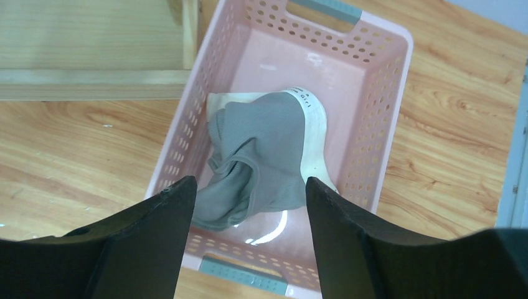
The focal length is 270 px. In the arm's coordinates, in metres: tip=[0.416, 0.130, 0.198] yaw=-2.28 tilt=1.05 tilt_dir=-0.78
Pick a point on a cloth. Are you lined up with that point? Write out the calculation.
Cloth: pixel (263, 154)
Spot straight below the gripper: (239, 189)
Offset right in the image ~ 0.022 m
Offset up in the image ~ 0.035 m
Image right, in the arm's axes = (cos(yaw), sin(yaw)) = (cos(-2.28), sin(-2.28)) = (-0.651, -0.759)
Image up, in the arm's axes = (-sin(yaw), cos(yaw)) = (0.759, -0.651)
Move = offset right * image right + offset up * image up = 0.022 * (-0.651, -0.759) + 0.035 * (0.759, -0.651) = (0.012, -0.039) m
Target = tip + move = (0.416, 0.130) + (0.012, -0.039) = (0.428, 0.091) m
Length of the move = sqrt(0.012**2 + (-0.039)**2) = 0.041 m
Lined up (within 0.02 m)? 0.041 >= 0.02, so no
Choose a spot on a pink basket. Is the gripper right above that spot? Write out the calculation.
Pink basket: pixel (268, 51)
Spot straight below the gripper: (239, 189)
Offset right in the image ~ 0.036 m
Offset up in the image ~ 0.182 m
Image right, in the arm's axes = (cos(yaw), sin(yaw)) = (cos(-2.28), sin(-2.28)) = (-0.651, -0.759)
Image up, in the arm's axes = (-sin(yaw), cos(yaw)) = (0.759, -0.651)
Move = offset right * image right + offset up * image up = 0.036 * (-0.651, -0.759) + 0.182 * (0.759, -0.651) = (0.115, -0.146) m
Target = tip + move = (0.416, 0.130) + (0.115, -0.146) = (0.531, -0.016) m
Length of the move = sqrt(0.115**2 + (-0.146)**2) = 0.186 m
Lined up (within 0.02 m)? 0.186 >= 0.02, so no
